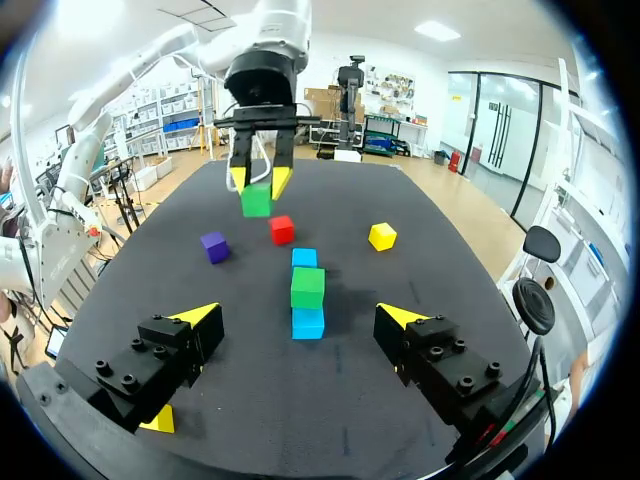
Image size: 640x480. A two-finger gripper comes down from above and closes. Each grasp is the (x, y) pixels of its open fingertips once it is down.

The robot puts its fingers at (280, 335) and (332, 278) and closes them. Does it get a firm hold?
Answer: Yes

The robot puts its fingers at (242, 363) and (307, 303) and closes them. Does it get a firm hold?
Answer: No

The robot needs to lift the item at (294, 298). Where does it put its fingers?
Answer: [[280, 305], [332, 306]]

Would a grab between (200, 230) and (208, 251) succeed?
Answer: No

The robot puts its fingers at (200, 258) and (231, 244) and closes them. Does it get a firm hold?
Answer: Yes

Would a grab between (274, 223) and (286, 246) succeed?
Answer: Yes

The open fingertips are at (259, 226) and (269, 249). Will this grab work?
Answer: No

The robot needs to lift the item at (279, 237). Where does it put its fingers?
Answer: [[264, 238], [296, 230]]

